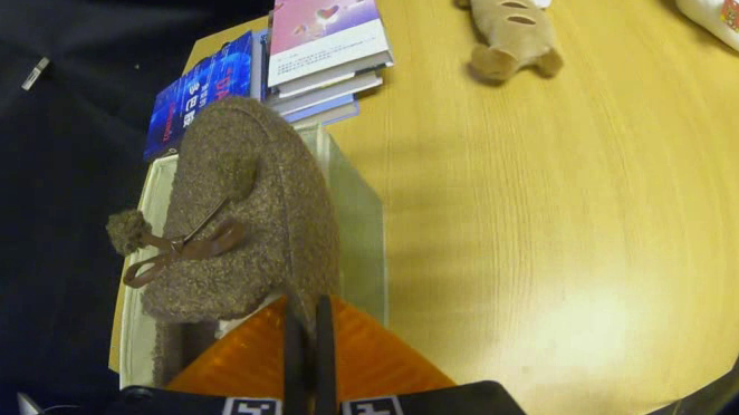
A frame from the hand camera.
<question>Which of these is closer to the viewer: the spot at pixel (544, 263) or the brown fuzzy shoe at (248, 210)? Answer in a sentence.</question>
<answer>Depth-wise, of the spot at pixel (544, 263) and the brown fuzzy shoe at (248, 210), the nearer is the brown fuzzy shoe at (248, 210).</answer>
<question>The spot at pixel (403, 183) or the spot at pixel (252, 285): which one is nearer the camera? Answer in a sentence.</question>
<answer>From the camera's viewpoint, the closer of the spot at pixel (403, 183) and the spot at pixel (252, 285) is the spot at pixel (252, 285).</answer>
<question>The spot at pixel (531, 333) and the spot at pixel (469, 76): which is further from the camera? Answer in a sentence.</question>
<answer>Measured from the camera, the farther of the spot at pixel (531, 333) and the spot at pixel (469, 76) is the spot at pixel (469, 76).</answer>
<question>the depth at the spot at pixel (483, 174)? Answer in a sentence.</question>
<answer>The distance between the camera and the spot at pixel (483, 174) comes out to 0.401 meters.</answer>
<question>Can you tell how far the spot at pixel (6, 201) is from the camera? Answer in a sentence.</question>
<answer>In camera coordinates, the spot at pixel (6, 201) has a depth of 0.548 meters.</answer>
